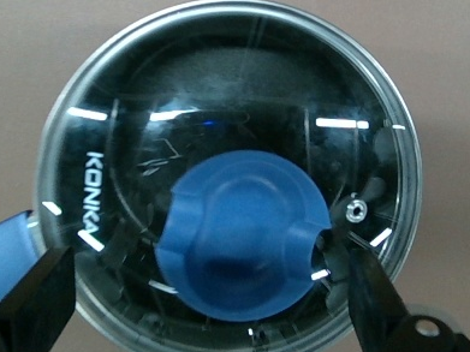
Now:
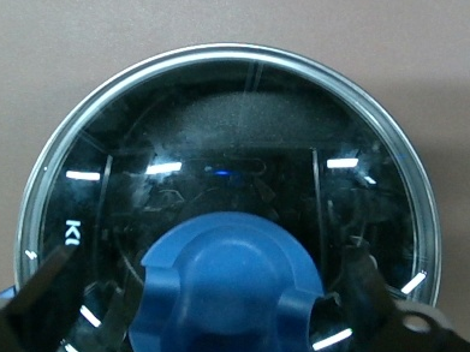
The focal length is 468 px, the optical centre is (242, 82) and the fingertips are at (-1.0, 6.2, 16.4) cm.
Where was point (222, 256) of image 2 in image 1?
[241, 189]
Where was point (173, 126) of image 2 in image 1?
[174, 75]
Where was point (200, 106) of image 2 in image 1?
[202, 57]
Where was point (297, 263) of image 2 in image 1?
[309, 198]
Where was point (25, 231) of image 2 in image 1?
[45, 160]
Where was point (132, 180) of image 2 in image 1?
[135, 124]
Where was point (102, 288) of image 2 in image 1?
[109, 218]
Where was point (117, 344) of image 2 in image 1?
[116, 265]
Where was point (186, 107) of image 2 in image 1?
[189, 58]
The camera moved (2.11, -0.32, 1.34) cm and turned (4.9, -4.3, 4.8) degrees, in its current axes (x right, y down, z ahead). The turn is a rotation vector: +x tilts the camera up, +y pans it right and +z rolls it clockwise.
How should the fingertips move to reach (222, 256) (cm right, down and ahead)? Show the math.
Same point in image 1: (241, 189)
Lens distortion: small
Corrected for the turn = (241, 189) rotated by (-4.9, 4.3, -4.8) degrees = (287, 231)
Parallax in x = 287 − 222 = 65 px
Pixels from centre = 287 − 242 = 45 px
Depth = (focal length × move right − pixels from centre × move ahead) / parallax = (468 × 2.11 − 45 × 1.34) / 65 = (987.48 − 60.3) / 65 = 927.18 / 65 = 14.3 cm
Right of the camera = (x − centre x) × depth / focal length = (222 − 242) × 14.3 / 468 = -0.6 cm
Down from the camera = (y − centre y) × depth / focal length = (256 − 82) × 14.3 / 468 = 5.3 cm
Offset = (right, down, depth) − fingertips = (-0.6, 5.3, 14.3) − (-1.0, 6.2, 16.4) = (0.4, -0.9, -2.1) cm
Would the fingertips close on that exact spot? maybe
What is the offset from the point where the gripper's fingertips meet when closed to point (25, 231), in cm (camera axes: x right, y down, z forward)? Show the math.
Same point in image 1: (45, 160)
Lens distortion: small
Corrected for the turn = (45, 160) rotated by (-4.9, 4.3, -4.8) degrees = (91, 214)
Parallax in x = 91 − 25 = 66 px
Pixels from centre = 91 − 242 = -151 px
Depth = (focal length × move right − pixels from centre × move ahead) / parallax = (468 × 2.11 − (-151) × 1.34) / 66 = (987.48 − (-202.34)) / 66 = 1189.82 / 66 = 18.0 cm
Right of the camera = (x − centre x) × depth / focal length = (25 − 242) × 18.0 / 468 = -8.3 cm
Down from the camera = (y − centre y) × depth / focal length = (231 − 82) × 18.0 / 468 = 5.7 cm
Offset = (right, down, depth) − fingertips = (-8.3, 5.7, 18.0) − (-1.0, 6.2, 16.4) = (-7.3, -0.5, 1.6) cm
Would the fingertips close on that exact spot? no
